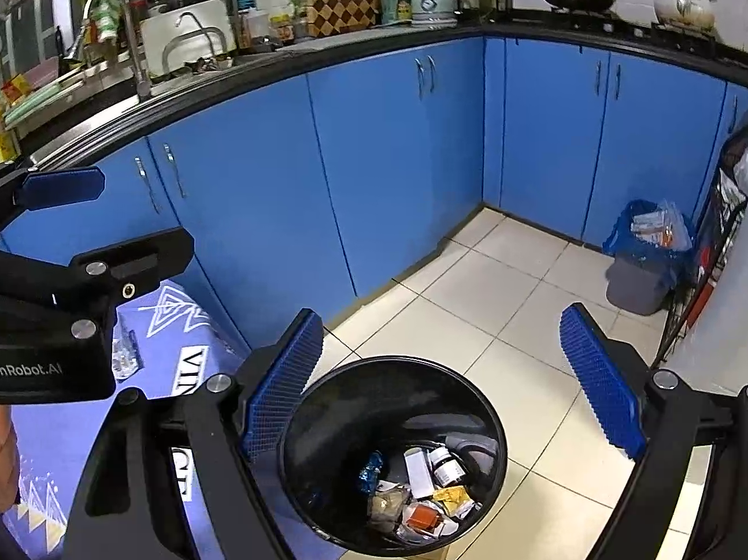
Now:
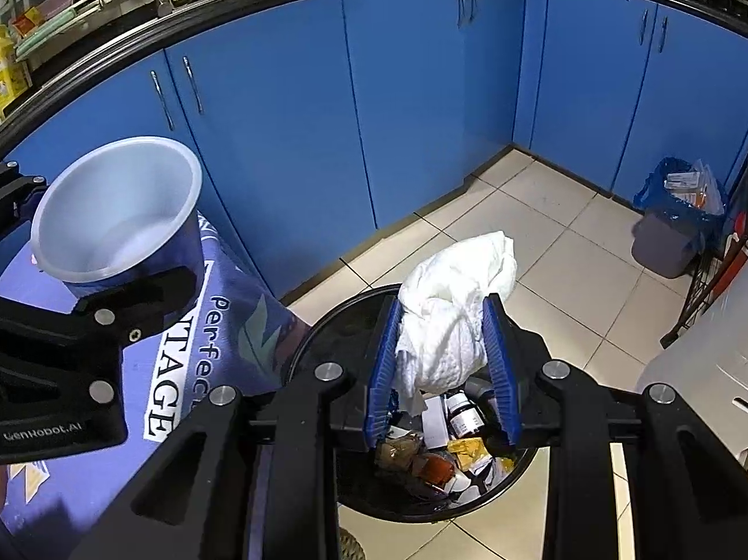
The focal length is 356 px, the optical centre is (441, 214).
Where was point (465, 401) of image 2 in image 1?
[446, 454]
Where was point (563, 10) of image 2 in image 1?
[520, 69]
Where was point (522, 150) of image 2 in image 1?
[493, 208]
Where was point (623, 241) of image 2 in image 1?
[597, 286]
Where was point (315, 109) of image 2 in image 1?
[289, 188]
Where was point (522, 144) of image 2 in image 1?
[492, 202]
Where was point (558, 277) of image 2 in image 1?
[535, 329]
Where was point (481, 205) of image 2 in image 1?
[456, 266]
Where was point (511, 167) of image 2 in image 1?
[483, 225]
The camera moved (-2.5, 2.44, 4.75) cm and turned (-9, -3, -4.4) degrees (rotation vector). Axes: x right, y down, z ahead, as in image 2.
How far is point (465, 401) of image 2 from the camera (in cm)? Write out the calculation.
Same point in image 1: (446, 454)
Lens distortion: too large to triangulate
Estimated depth ≈ 43.9 cm
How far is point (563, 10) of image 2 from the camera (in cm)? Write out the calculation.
Same point in image 1: (520, 69)
Lens distortion: too large to triangulate
Estimated depth ≈ 96.7 cm
